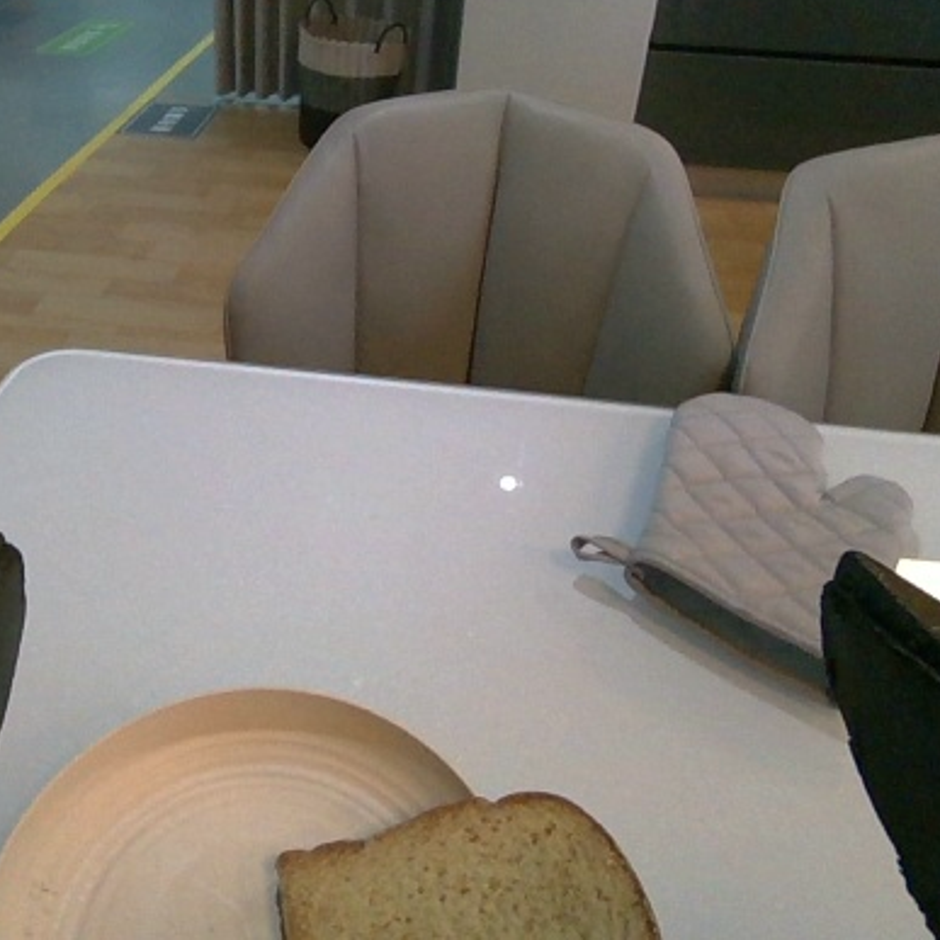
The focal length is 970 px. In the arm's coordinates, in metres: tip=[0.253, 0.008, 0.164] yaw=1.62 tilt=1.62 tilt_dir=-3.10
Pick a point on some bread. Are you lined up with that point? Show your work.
Bread: at (474, 875)
Where the gripper would land if lowered vertically: below the image
Gap right in the image ≈ 0.059 m
Gap up in the image ≈ 0.170 m
Image right, in the arm's axes = (cos(yaw), sin(yaw)) = (cos(1.62), sin(1.62)) = (-0.049, 0.999)
Image up, in the arm's axes = (-sin(yaw), cos(yaw)) = (-0.999, -0.049)
Move = gap right × image right + gap up × image up = 0.059 × (-0.049, 0.999) + 0.170 × (-0.999, -0.049) = (-0.173, 0.051) m
New position = tip + move = (0.253, 0.008) + (-0.173, 0.051) = (0.080, 0.059) m
Distance to move = √((-0.173)² + 0.051²) = 0.180 m
Lined up (within 0.02 m)? 0.180 ≥ 0.02, so no
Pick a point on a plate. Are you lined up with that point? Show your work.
Plate: at (163, 807)
Where the gripper would land if lowered vertically: below the image
Gap right in the image ≈ -0.076 m
Gap up in the image ≈ 0.231 m
Image right, in the arm's axes = (cos(yaw), sin(yaw)) = (cos(1.62), sin(1.62)) = (-0.049, 0.999)
Image up, in the arm's axes = (-sin(yaw), cos(yaw)) = (-0.999, -0.049)
Move = gap right × image right + gap up × image up = -0.076 × (-0.049, 0.999) + 0.231 × (-0.999, -0.049) = (-0.227, -0.087) m
New position = tip + move = (0.253, 0.008) + (-0.227, -0.087) = (0.026, -0.079) m
Distance to move = √((-0.227)² + (-0.087)²) = 0.243 m
Lined up (within 0.02 m)? 0.243 ≥ 0.02, so no
